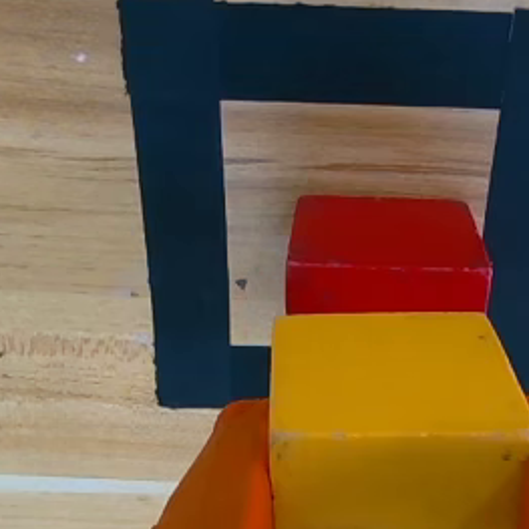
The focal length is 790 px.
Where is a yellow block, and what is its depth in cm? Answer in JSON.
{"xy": [403, 425], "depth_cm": 11.8}
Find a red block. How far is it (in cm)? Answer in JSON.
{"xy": [367, 254], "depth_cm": 15.7}
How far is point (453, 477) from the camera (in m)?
0.121
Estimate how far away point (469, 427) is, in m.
0.118
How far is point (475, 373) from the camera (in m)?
0.129
